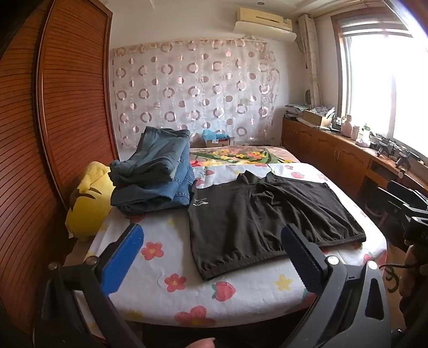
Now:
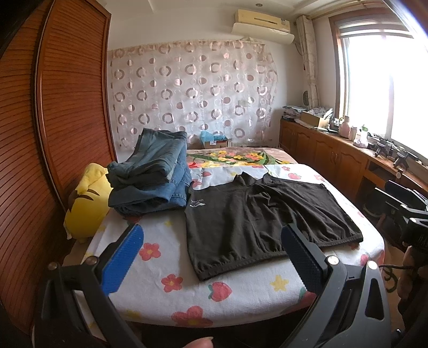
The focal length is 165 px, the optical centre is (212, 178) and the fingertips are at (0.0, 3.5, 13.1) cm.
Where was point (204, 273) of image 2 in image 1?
[208, 272]
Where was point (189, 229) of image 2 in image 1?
[192, 228]
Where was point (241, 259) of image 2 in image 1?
[245, 258]
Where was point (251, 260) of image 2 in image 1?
[255, 260]
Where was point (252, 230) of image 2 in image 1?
[256, 229]
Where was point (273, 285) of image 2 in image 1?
[277, 284]
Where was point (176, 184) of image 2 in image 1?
[179, 183]
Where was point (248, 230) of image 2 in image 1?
[251, 229]
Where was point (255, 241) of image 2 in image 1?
[259, 240]
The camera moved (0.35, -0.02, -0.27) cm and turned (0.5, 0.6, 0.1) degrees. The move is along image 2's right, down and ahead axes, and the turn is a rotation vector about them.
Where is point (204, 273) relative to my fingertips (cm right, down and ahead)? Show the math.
In image 1: (208, 272)
Lens distortion: too large to triangulate
Depth by eye ≈ 21.4 cm
Right of the camera ≈ -1.1 cm
Down from the camera ≈ 14.0 cm
From the fingertips = (right, down, depth) - fingertips = (-1.1, 14.0, 21.4) - (0.0, 3.5, 13.1) = (-1.1, 10.5, 8.3) cm
Is that point where the fingertips would close? no
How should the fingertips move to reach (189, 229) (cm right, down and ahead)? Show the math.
In image 1: (192, 228)
Lens distortion: small
With the camera's turn undone = (192, 228) rotated by (-0.5, -0.6, -0.1) degrees = (190, 230)
Disparity in x = 190 - 189 = 1 px, too small to triangulate
Depth by eye ≈ 29.9 cm
Right of the camera ≈ -4.4 cm
Down from the camera ≈ 9.7 cm
From the fingertips = (right, down, depth) - fingertips = (-4.4, 9.7, 29.9) - (0.0, 3.5, 13.1) = (-4.4, 6.2, 16.8) cm
Is that point where the fingertips would close? no
